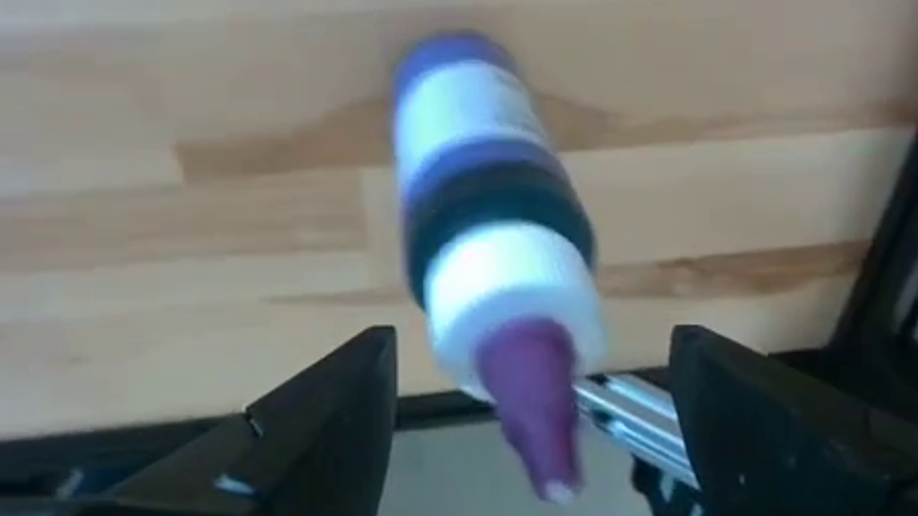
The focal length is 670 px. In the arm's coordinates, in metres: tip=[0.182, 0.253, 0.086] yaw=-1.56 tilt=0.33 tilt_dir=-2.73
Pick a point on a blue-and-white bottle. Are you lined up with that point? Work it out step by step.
Blue-and-white bottle: at (487, 280)
Spot straight below the gripper: (480, 103)
Error right in the image ≈ -0.010 m
Error up in the image ≈ 0.016 m (as if seen from straight overhead; perspective puts the point's pixel below the landing spot)
Image right, in the arm's axes = (cos(yaw), sin(yaw)) = (cos(-1.56), sin(-1.56)) = (0.011, -1.000)
Image up, in the arm's axes = (-sin(yaw), cos(yaw)) = (1.000, 0.011)
Move = error right * image right + error up * image up = -0.010 * (0.011, -1.000) + 0.016 * (1.000, 0.011) = (0.016, 0.010) m
Target = tip + move = (0.182, 0.253) + (0.016, 0.010) = (0.198, 0.263) m
Length of the move = sqrt(0.016^2 + 0.010^2) = 0.019 m
Lined up (within 0.02 m)? 0.019 < 0.02, so yes
